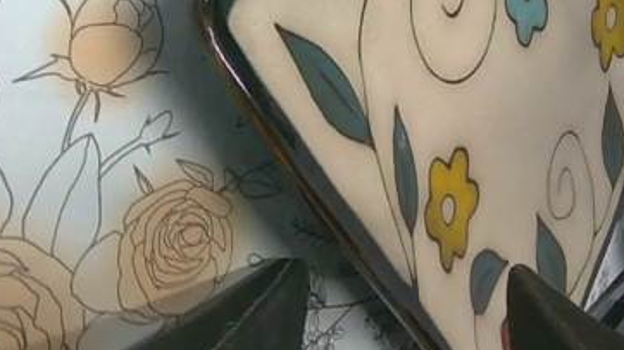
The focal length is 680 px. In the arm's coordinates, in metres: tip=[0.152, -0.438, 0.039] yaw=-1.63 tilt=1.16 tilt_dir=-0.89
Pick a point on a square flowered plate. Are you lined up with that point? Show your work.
Square flowered plate: at (428, 14)
Going straight down, the gripper lands at: (379, 275)
Gap right in the image ≈ 0.031 m
Gap up in the image ≈ 0.058 m
Image right, in the arm's axes = (cos(yaw), sin(yaw)) = (cos(-1.63), sin(-1.63)) = (-0.059, -0.998)
Image up, in the arm's axes = (-sin(yaw), cos(yaw)) = (0.998, -0.059)
Move = gap right × image right + gap up × image up = 0.031 × (-0.059, -0.998) + 0.058 × (0.998, -0.059) = (0.056, -0.034) m
Goal = tip + move = (0.152, -0.438) + (0.056, -0.034) = (0.208, -0.472) m
Distance to move = √(0.056² + (-0.034)²) = 0.066 m
Lined up (within 0.02 m)? 0.066 ≥ 0.02, so no
